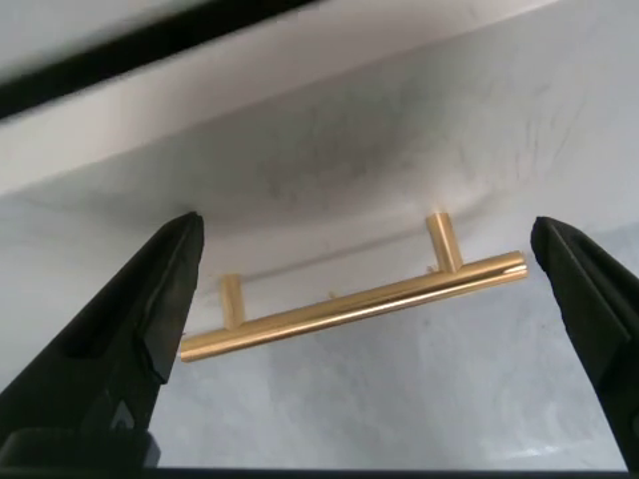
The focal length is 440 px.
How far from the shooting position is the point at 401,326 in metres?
0.62

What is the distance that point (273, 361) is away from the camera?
674 millimetres

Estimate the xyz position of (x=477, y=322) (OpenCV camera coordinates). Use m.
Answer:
(0.218, 0.115, 0.589)

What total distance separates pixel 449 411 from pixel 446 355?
7.4 cm

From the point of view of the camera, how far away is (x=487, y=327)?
58.3cm

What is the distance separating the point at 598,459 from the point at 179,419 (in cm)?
59.4

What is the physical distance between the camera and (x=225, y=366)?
696mm

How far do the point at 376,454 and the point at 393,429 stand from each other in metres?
0.04

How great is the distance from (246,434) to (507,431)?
37.4cm

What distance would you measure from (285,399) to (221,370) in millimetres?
117

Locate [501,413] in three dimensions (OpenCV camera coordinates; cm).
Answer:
(23.8, 22.8, 55.7)

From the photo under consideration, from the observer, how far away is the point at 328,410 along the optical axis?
63.3 cm

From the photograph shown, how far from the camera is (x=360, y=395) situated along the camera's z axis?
622 millimetres

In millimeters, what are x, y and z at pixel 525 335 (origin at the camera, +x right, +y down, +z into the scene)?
(274, 129, 566)

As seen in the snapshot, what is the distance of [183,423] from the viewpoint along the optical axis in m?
0.70

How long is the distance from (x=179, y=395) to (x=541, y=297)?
569mm

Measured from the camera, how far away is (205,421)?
0.69 metres

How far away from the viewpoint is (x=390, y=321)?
0.63 m
